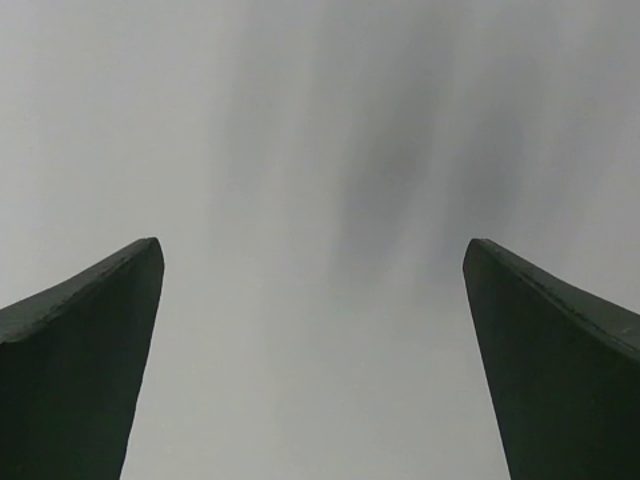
camera depth of the spot at pixel (555, 200):
0.254 meters
camera depth of the spot at pixel (299, 392):
0.301 meters
camera depth of the spot at pixel (288, 71):
0.293 meters
camera depth of the spot at pixel (98, 447):
0.107 meters
camera depth of the spot at pixel (638, 168):
0.243 meters
camera depth of the spot at pixel (627, 110):
0.243 meters
